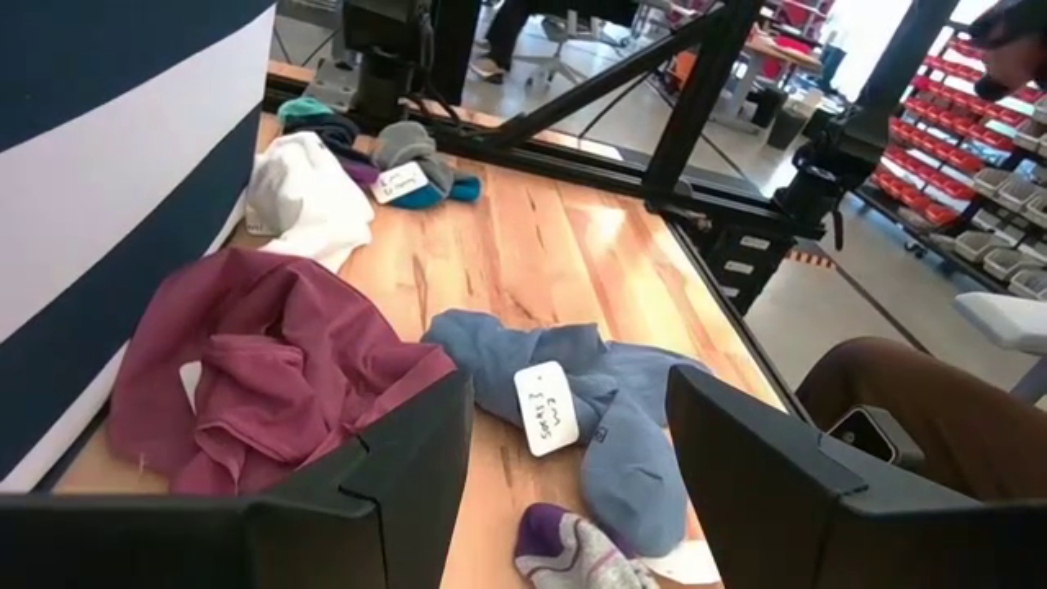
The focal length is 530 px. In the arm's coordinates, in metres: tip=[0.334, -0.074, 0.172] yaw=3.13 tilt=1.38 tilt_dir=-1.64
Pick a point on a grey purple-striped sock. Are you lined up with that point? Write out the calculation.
Grey purple-striped sock: at (568, 557)
Spot straight below the gripper: below the picture
Offset right in the picture ~ 0.051 m
Offset up in the picture ~ 0.062 m
Picture right, in the arm's axes = (cos(yaw), sin(yaw)) = (cos(3.13), sin(3.13)) = (-1.000, 0.012)
Picture up, in the arm's axes = (-sin(yaw), cos(yaw)) = (-0.012, -1.000)
Move = offset right * picture right + offset up * picture up = 0.051 * (-1.000, 0.012) + 0.062 * (-0.012, -1.000) = (-0.052, -0.061) m
Target = tip + move = (0.334, -0.074) + (-0.052, -0.061) = (0.282, -0.135) m
Distance to move = sqrt((-0.052)**2 + (-0.061)**2) = 0.080 m
Lined up (within 0.02 m)? 0.080 >= 0.02, so no
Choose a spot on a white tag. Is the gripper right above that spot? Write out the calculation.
White tag: at (543, 390)
Spot straight below the gripper: below the picture
Offset right in the picture ~ 0.038 m
Offset up in the picture ~ 0.161 m
Picture right, in the arm's axes = (cos(yaw), sin(yaw)) = (cos(3.13), sin(3.13)) = (-1.000, 0.012)
Picture up, in the arm's axes = (-sin(yaw), cos(yaw)) = (-0.012, -1.000)
Move = offset right * picture right + offset up * picture up = 0.038 * (-1.000, 0.012) + 0.161 * (-0.012, -1.000) = (-0.040, -0.161) m
Target = tip + move = (0.334, -0.074) + (-0.040, -0.161) = (0.294, -0.235) m
Distance to move = sqrt((-0.040)**2 + (-0.161)**2) = 0.166 m
Lined up (within 0.02 m)? 0.166 >= 0.02, so no
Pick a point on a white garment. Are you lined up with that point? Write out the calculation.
White garment: at (311, 210)
Spot straight below the gripper: below the picture
Offset right in the picture ~ -0.142 m
Offset up in the picture ~ 0.280 m
Picture right, in the arm's axes = (cos(yaw), sin(yaw)) = (cos(3.13), sin(3.13)) = (-1.000, 0.012)
Picture up, in the arm's axes = (-sin(yaw), cos(yaw)) = (-0.012, -1.000)
Move = offset right * picture right + offset up * picture up = -0.142 * (-1.000, 0.012) + 0.280 * (-0.012, -1.000) = (0.139, -0.282) m
Target = tip + move = (0.334, -0.074) + (0.139, -0.282) = (0.473, -0.356) m
Distance to move = sqrt(0.139**2 + (-0.282)**2) = 0.314 m
Lined up (within 0.02 m)? 0.314 >= 0.02, so no
